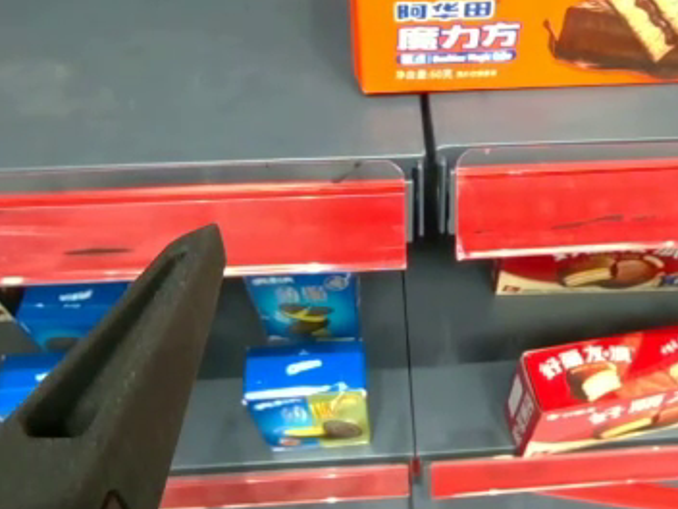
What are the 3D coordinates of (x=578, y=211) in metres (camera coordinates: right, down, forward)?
(0.103, -0.019, 0.259)

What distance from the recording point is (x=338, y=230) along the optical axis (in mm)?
282

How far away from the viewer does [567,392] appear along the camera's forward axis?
1.648 ft

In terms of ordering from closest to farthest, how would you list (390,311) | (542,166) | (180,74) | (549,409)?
(542,166), (180,74), (549,409), (390,311)

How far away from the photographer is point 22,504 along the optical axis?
2.79 inches

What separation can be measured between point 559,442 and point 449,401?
0.116m

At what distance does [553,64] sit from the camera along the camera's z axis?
26.5 centimetres

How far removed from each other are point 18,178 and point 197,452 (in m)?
0.399

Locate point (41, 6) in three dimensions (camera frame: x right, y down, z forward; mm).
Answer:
(-148, -124, 339)

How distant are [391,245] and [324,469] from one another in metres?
0.378

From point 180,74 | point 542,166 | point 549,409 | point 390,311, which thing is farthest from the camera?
point 390,311

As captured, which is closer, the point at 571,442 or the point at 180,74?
the point at 180,74

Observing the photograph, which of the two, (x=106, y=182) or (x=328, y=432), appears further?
(x=328, y=432)

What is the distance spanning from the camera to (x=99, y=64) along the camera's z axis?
1.026 feet

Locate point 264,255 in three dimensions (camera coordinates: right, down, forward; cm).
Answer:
(-3.3, 0.1, 29.1)

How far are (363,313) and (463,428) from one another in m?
0.164

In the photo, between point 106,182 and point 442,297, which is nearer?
point 106,182

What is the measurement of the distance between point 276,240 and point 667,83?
190 mm

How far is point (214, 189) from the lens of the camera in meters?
0.279

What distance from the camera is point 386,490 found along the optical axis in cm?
60.6

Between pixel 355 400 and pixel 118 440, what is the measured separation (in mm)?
451

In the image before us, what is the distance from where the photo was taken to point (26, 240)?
283mm

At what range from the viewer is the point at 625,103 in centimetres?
26.5
